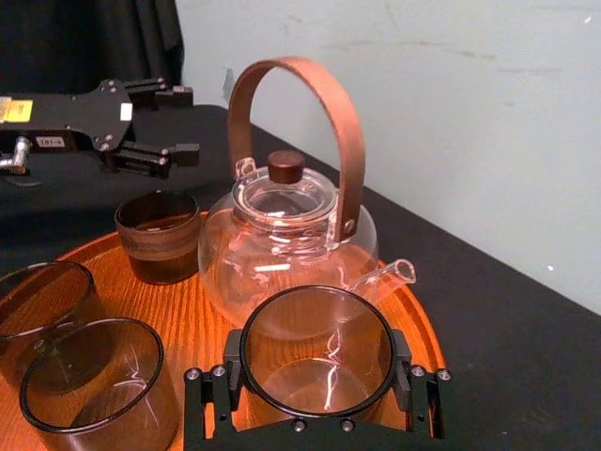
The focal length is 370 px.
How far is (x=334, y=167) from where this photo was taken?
57.3cm

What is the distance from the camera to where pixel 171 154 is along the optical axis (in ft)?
0.989

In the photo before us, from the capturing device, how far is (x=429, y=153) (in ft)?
1.396

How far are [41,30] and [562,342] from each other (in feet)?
3.617

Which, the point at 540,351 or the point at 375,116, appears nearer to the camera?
the point at 540,351

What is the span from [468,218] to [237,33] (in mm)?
547

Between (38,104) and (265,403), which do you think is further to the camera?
(38,104)

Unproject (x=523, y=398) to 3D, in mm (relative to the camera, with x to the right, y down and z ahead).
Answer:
(152, 115, 252)

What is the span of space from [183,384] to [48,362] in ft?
0.271

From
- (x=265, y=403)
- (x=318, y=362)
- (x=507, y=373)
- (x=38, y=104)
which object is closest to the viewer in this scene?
(x=265, y=403)

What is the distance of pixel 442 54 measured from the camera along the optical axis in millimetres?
374

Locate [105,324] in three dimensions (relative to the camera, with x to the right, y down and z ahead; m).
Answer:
(-0.119, 0.057, 0.223)

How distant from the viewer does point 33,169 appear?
539 mm

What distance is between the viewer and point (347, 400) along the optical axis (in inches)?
7.32

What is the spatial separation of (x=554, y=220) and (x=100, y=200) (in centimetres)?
50.6

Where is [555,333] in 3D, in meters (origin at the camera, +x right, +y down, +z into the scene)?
(0.208, 0.084, 0.302)

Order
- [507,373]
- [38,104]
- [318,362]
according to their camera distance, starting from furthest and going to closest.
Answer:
[38,104] → [507,373] → [318,362]

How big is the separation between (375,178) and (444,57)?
177 mm

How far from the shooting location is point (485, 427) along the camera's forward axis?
0.235 meters

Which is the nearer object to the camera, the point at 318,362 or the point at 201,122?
the point at 318,362

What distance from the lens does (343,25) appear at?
46.9 centimetres

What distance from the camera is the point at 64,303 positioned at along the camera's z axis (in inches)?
10.51

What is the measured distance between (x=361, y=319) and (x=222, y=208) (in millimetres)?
158
